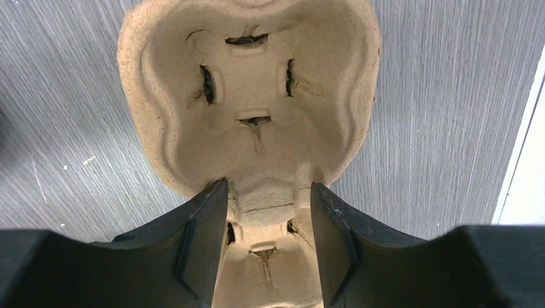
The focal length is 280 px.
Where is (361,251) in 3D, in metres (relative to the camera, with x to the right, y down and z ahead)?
(0.021, 0.023, 0.065)

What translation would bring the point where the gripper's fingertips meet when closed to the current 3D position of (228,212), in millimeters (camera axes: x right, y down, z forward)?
(-22, 14, 6)

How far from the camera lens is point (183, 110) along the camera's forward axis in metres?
0.126

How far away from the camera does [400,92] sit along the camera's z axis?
0.724 ft

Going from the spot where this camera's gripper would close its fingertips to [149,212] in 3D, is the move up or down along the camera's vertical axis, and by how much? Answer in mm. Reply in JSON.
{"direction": "down", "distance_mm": 29}

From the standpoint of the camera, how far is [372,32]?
111 mm

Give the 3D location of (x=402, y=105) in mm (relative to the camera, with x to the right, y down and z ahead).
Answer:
(106, -41, 226)

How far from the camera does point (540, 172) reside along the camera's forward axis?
0.292 metres

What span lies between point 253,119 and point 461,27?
171mm

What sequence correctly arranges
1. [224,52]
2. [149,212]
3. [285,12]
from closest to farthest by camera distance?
[285,12]
[224,52]
[149,212]

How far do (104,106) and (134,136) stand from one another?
2.8 centimetres

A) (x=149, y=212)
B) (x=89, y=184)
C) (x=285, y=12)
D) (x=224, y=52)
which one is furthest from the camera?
(x=149, y=212)

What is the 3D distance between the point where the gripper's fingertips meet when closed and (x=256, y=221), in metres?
0.021

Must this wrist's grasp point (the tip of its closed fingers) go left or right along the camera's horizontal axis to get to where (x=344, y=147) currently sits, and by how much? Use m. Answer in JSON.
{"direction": "right", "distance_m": 0.038}

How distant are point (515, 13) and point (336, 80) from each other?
0.187m

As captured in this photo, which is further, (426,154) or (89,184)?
(426,154)

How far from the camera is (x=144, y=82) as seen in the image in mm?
108

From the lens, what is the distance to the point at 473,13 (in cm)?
20.1

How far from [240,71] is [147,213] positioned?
14.9 centimetres

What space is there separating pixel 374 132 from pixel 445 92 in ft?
0.217

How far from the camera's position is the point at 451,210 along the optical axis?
0.992 ft

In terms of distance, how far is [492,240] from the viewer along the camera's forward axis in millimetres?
33

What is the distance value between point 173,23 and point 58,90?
0.384 ft

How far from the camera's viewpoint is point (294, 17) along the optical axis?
0.134 metres

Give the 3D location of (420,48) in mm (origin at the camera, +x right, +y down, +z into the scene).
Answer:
(111, -80, 206)

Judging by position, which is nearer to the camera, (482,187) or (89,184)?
(89,184)
